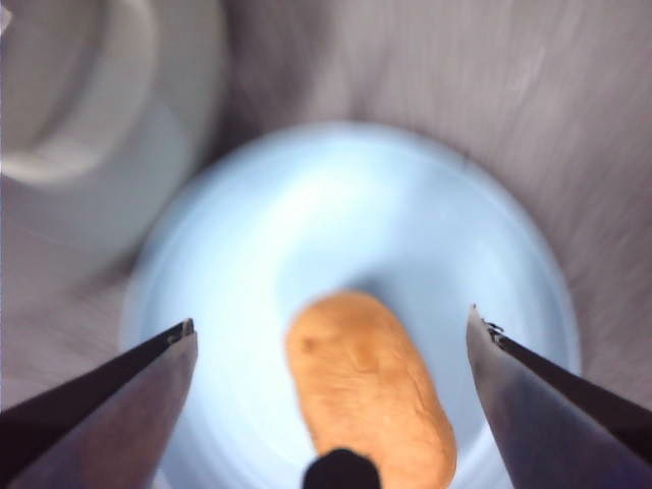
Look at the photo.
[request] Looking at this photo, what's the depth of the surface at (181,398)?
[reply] 11.9 cm
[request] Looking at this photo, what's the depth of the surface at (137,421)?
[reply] 9.7 cm
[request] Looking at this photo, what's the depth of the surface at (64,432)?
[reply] 7.5 cm
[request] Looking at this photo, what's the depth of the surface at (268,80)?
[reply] 24.6 cm
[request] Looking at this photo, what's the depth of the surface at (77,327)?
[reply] 25.2 cm
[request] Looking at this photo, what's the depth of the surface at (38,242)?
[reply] 18.3 cm
